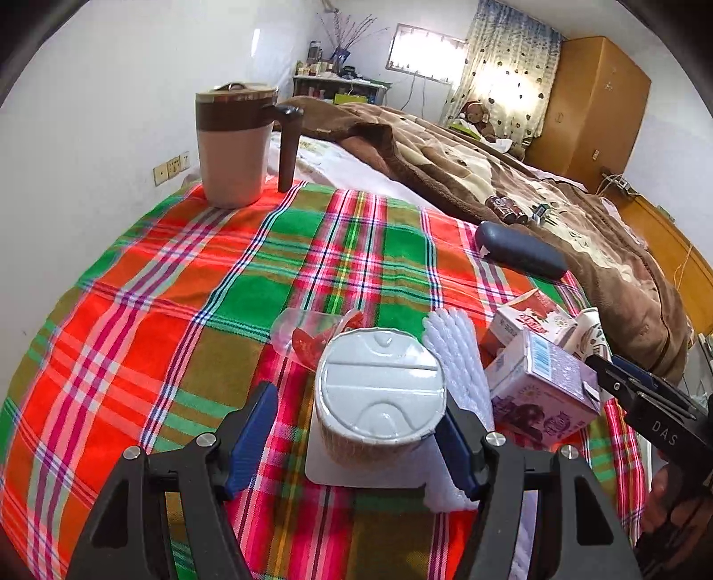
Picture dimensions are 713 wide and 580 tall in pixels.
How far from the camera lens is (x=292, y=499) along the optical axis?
0.347 ft

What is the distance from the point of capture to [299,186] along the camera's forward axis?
313 mm

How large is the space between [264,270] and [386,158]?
1.851 ft

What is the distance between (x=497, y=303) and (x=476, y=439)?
0.187m

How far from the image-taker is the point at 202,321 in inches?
6.25

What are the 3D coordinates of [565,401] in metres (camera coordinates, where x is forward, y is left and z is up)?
(0.111, -0.117, -0.048)

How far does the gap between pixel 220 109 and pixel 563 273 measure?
1.430ft

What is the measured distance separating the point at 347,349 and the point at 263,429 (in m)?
0.045

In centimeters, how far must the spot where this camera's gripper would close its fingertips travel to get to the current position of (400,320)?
7.6

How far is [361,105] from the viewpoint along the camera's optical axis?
1187mm

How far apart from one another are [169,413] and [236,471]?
82mm

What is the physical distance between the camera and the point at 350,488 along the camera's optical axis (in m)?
0.114

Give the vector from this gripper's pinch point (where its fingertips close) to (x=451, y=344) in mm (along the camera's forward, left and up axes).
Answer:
(10, -53, 18)

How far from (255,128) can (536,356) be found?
284mm

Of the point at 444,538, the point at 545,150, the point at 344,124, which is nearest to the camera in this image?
the point at 444,538

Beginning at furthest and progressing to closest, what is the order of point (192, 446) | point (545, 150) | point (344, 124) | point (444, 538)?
point (545, 150), point (344, 124), point (444, 538), point (192, 446)

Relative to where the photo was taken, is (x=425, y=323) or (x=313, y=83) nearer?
(x=425, y=323)

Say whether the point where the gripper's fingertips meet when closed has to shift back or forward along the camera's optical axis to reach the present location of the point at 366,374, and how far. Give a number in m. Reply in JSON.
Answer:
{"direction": "back", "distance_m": 0.038}

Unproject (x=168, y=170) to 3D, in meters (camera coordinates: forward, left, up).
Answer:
(0.912, 0.847, 0.652)

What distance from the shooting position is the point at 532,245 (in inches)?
11.17

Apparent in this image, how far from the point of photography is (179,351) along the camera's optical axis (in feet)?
0.464

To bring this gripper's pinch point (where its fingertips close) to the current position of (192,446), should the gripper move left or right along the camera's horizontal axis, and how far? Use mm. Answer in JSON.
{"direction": "left", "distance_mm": 50}

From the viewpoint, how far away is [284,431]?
0.128 m

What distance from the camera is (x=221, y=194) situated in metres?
0.248

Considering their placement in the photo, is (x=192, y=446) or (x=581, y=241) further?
(x=581, y=241)

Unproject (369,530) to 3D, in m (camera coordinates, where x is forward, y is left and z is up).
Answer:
(0.100, -0.008, -0.103)

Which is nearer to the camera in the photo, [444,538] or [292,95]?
[444,538]
